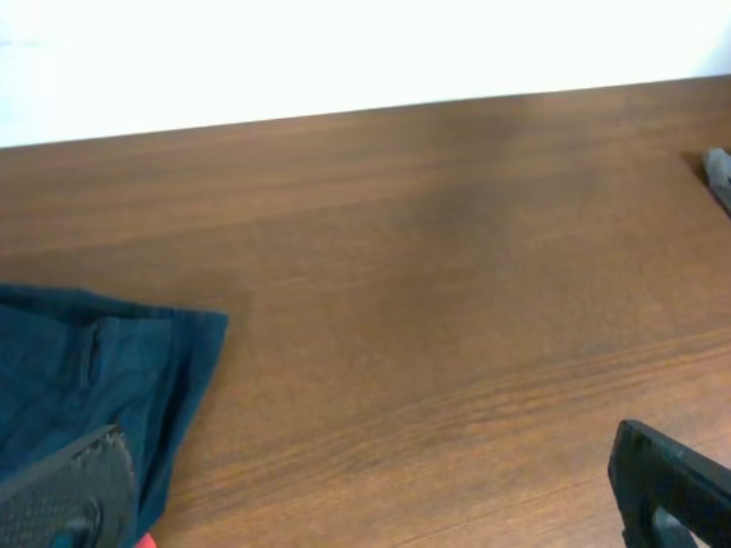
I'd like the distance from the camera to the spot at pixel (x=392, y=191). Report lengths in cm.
57.4 cm
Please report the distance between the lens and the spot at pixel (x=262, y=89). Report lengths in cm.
57.7 cm
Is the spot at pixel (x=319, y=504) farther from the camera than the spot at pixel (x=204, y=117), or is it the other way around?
the spot at pixel (x=204, y=117)
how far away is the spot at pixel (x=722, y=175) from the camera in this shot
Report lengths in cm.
64.0 cm
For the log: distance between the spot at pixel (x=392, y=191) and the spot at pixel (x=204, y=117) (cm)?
23.7 cm
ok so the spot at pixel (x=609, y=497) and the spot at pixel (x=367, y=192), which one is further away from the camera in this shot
the spot at pixel (x=367, y=192)
